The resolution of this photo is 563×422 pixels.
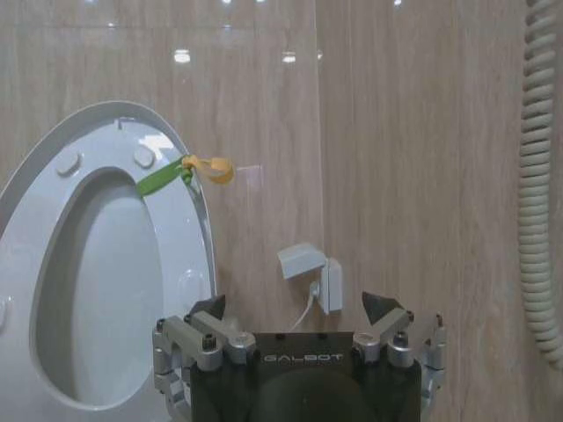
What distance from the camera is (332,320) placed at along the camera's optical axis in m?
0.836

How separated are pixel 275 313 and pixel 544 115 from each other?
2.451 ft

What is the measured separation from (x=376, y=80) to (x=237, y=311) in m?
0.604

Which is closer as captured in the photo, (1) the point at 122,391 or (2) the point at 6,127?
(1) the point at 122,391

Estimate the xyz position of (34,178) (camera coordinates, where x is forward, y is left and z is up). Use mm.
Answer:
(519, 458, 52)

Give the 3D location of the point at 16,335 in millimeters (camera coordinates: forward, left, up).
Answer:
(450, 426, -141)

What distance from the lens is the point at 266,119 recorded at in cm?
85.9

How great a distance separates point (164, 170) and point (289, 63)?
493 mm

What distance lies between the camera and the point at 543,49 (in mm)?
233

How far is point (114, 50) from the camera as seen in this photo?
78.8 centimetres

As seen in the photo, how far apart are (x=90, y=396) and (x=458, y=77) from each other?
70.9 centimetres

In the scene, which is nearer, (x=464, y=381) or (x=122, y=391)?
(x=464, y=381)

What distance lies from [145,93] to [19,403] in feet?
1.958

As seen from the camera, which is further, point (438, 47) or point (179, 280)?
point (179, 280)

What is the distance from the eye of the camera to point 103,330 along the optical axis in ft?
1.752

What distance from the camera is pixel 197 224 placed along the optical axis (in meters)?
0.510

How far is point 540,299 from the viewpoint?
8.95 inches

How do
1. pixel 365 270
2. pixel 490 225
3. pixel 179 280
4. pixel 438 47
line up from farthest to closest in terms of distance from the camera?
pixel 365 270
pixel 179 280
pixel 438 47
pixel 490 225

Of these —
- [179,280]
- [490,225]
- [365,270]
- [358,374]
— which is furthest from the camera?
[365,270]

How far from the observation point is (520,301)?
0.913 ft

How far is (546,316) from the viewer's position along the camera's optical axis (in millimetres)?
225

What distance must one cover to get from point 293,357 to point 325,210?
0.737 m

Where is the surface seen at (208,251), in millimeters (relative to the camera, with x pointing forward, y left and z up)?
(501, 133, -45)
